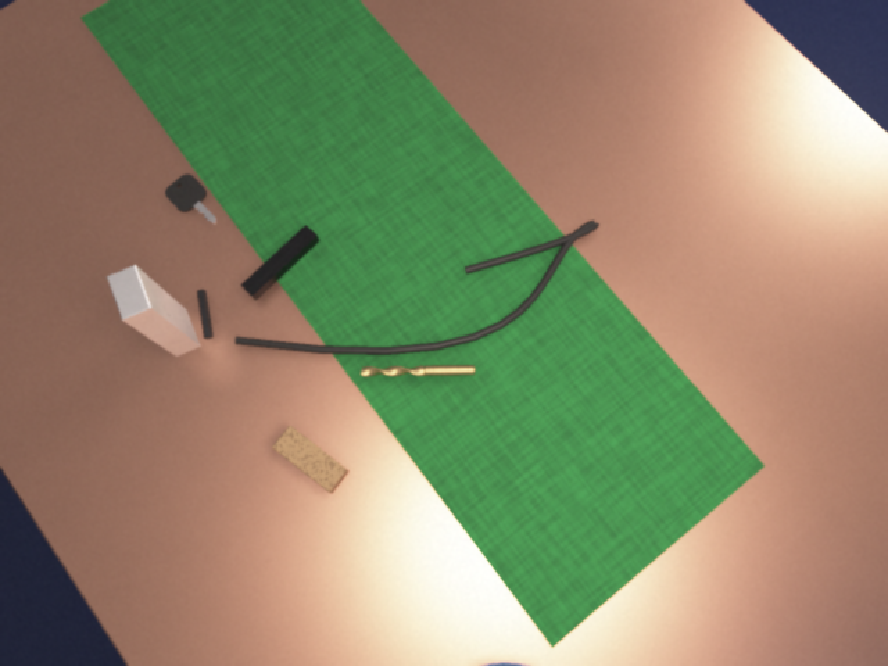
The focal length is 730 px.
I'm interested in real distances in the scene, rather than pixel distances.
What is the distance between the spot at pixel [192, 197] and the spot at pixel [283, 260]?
10 cm

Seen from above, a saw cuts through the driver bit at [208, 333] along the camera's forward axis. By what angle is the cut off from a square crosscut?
77 degrees

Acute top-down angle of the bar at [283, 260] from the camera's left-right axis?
47 degrees

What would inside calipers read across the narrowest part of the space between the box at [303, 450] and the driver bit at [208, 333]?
10 cm

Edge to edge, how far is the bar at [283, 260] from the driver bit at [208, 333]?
3 cm

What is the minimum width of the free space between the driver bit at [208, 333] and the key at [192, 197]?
6 cm

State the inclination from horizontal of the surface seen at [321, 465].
0 degrees

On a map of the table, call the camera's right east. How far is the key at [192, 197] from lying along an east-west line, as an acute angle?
46 degrees

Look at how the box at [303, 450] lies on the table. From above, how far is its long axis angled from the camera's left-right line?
37 degrees

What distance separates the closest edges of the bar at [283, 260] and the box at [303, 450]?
10 cm

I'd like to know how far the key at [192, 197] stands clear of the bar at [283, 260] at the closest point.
6 cm

